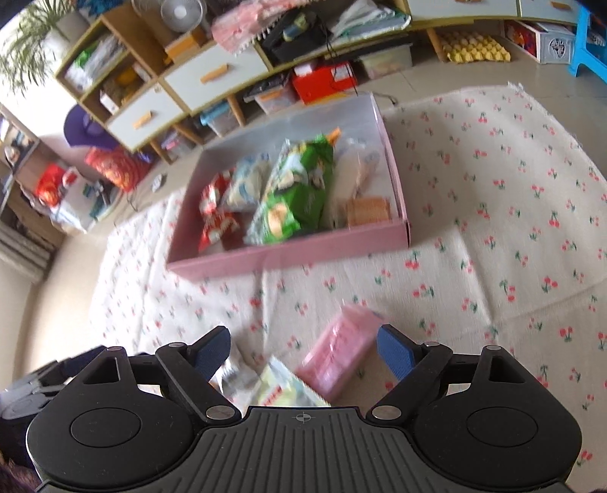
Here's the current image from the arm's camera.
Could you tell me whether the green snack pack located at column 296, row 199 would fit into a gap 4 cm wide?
No

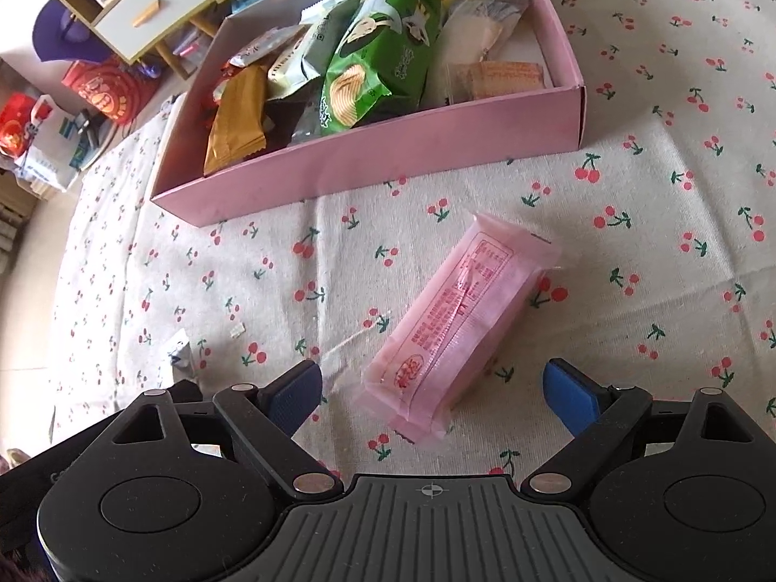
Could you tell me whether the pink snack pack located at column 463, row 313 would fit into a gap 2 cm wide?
No

